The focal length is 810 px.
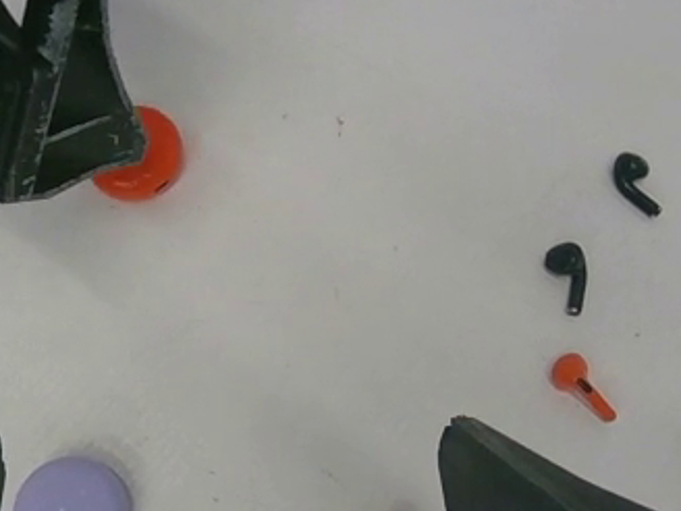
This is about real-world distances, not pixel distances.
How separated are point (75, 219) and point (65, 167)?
0.340 feet

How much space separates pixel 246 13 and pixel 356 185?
0.396 ft

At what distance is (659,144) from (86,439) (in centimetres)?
30.1

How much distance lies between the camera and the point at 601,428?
1.158 ft

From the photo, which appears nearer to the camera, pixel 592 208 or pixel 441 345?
pixel 441 345

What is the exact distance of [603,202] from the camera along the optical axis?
0.397 m

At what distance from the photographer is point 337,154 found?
1.340ft

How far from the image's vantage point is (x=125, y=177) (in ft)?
1.261

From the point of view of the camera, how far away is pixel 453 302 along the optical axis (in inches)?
14.80

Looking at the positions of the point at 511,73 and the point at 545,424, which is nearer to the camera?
the point at 545,424

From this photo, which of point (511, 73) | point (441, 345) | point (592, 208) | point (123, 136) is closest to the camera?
point (123, 136)

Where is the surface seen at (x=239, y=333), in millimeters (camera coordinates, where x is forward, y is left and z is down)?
(369, 47, 36)

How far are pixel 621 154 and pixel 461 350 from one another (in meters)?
0.120

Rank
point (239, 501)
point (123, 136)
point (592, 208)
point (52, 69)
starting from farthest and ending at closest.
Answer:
point (592, 208) → point (239, 501) → point (123, 136) → point (52, 69)

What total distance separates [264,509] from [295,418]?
0.042m

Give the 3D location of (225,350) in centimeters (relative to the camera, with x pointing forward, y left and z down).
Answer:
(36.6, 5.3, 4.3)

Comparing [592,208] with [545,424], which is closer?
[545,424]

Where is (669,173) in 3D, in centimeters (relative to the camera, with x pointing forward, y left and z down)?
(40.3, -15.1, -3.7)

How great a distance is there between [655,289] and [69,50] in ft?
0.880

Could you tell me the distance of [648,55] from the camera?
1.415 feet

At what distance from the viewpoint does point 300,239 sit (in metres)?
0.389

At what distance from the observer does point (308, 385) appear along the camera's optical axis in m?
0.359

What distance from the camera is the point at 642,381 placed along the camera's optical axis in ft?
1.187
